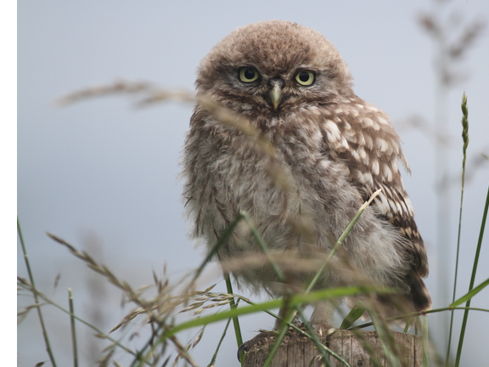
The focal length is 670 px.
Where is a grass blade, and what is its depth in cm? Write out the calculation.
Location: (234, 319)
Endpoints: (227, 274), (242, 364)
Apparent size = √((242 - 227)² + (364 - 274)²) = 91 px
Real size ≈ 5.6 cm
Depth = focal length · real size / apparent size = 670 · 5.6 / 91 = 41.2 cm
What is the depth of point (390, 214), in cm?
53.1
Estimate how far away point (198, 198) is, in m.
0.510
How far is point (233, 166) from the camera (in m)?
0.484
